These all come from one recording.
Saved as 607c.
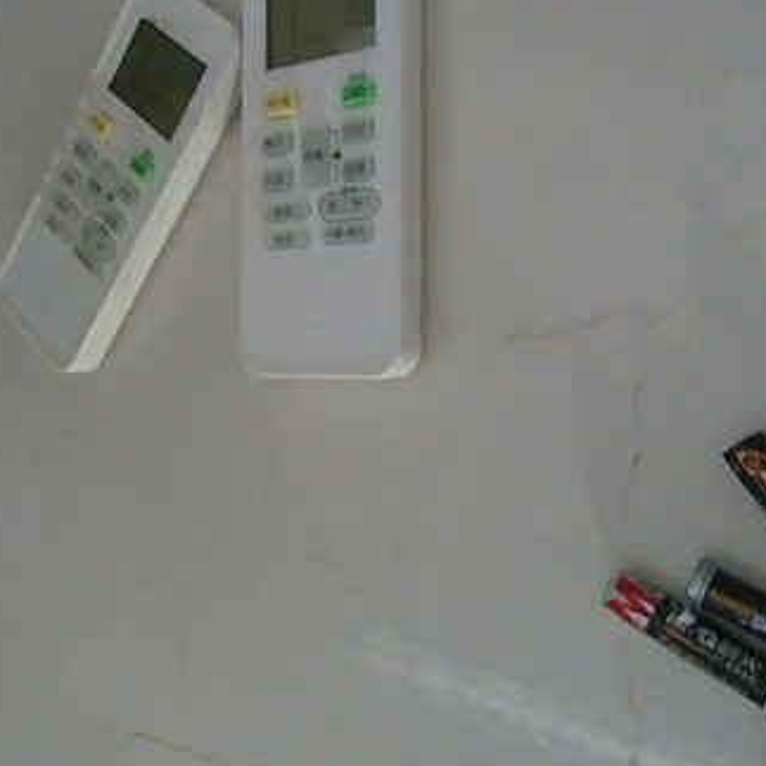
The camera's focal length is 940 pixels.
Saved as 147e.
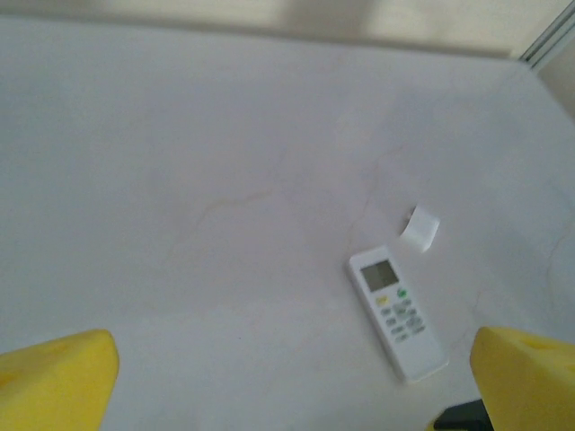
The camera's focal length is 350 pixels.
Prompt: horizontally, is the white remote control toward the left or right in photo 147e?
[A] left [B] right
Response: [B]

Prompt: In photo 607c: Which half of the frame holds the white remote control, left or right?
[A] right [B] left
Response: [B]

